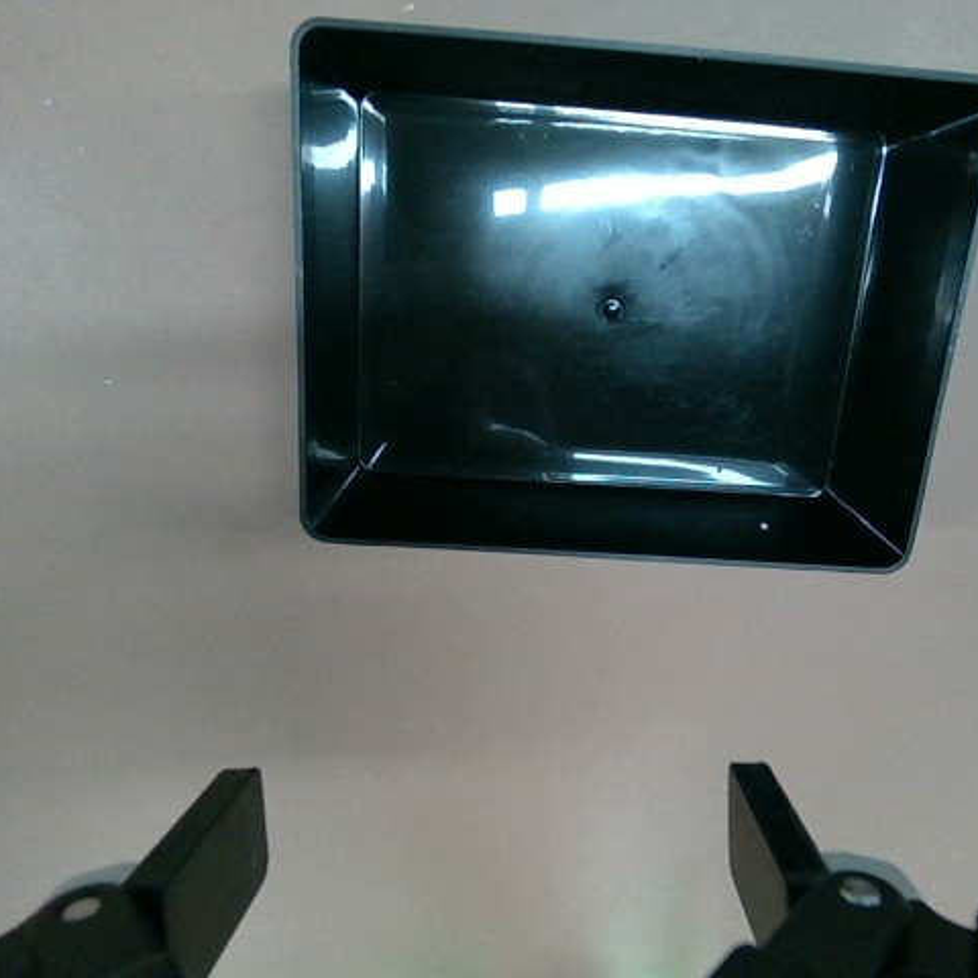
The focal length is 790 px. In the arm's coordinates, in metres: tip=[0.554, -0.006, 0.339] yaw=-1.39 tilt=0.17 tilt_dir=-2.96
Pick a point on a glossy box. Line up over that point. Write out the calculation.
Glossy box: pixel (331, 306)
Going straight down, the gripper lands at: (525, 432)
Offset right in the picture ≈ -0.101 m
Offset up in the picture ≈ 0.080 m
Picture right, in the arm's axes = (cos(yaw), sin(yaw)) = (cos(-1.39), sin(-1.39)) = (0.180, -0.984)
Picture up, in the arm's axes = (-sin(yaw), cos(yaw)) = (0.984, 0.180)
Move = offset right · picture right + offset up · picture up = -0.101 · (0.180, -0.984) + 0.080 · (0.984, 0.180) = (0.061, 0.114) m
Goal = tip + move = (0.554, -0.006) + (0.061, 0.114) = (0.615, 0.108) m
Distance to move = √(0.061² + 0.114²) = 0.129 m
Lined up before moving (within 0.02 m)? 0.129 ≥ 0.02, so no
